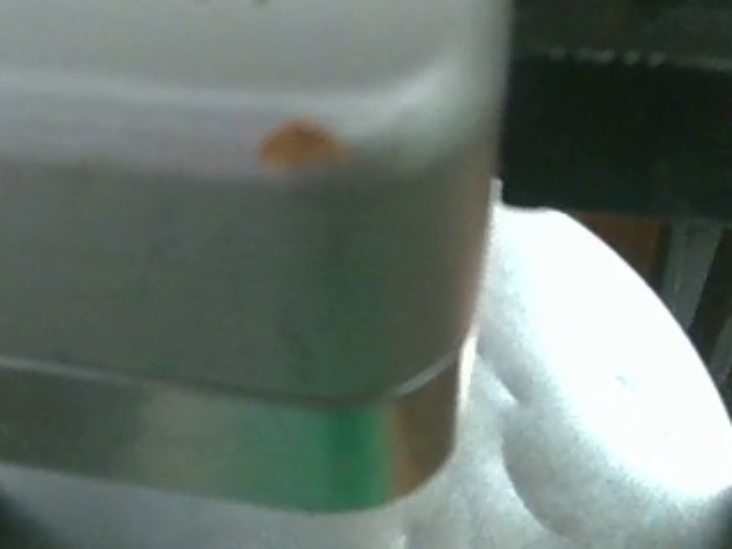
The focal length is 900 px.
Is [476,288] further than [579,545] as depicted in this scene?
No

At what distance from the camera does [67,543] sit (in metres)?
0.09

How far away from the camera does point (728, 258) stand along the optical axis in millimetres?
103

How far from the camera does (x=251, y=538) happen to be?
0.305ft

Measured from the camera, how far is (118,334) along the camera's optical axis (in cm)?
3.7

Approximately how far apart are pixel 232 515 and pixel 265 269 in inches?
2.60

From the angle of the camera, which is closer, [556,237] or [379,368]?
[379,368]

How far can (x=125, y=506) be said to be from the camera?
0.09m

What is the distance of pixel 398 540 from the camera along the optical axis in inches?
3.64

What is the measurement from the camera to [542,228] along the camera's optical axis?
0.10 m

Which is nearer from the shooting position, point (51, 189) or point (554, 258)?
point (51, 189)

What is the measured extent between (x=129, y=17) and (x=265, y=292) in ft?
0.04

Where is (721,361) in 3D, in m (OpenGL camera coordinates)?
(0.041, -0.010, -0.105)

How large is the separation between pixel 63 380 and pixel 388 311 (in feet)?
0.05

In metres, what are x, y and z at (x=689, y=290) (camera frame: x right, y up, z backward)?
(0.041, -0.002, -0.114)

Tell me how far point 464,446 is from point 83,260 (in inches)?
2.59

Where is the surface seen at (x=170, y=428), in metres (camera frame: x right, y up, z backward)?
(-0.009, -0.007, -0.041)

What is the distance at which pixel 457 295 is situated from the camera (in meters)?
0.04

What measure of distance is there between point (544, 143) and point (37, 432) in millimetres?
27

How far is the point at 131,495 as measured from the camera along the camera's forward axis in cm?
9.4
